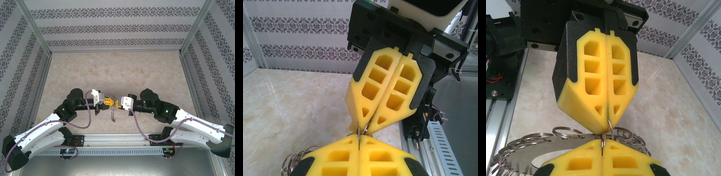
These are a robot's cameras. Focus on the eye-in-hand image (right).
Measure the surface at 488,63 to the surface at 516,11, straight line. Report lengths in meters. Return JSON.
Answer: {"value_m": 0.320}
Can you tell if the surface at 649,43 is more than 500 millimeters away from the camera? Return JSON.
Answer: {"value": true}
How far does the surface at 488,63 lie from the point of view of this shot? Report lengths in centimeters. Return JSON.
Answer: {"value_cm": 37.2}
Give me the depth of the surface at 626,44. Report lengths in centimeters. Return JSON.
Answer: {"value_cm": 11.0}
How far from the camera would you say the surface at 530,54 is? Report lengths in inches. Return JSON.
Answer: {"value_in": 18.6}
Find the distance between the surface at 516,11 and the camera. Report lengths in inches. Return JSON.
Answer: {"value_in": 22.9}
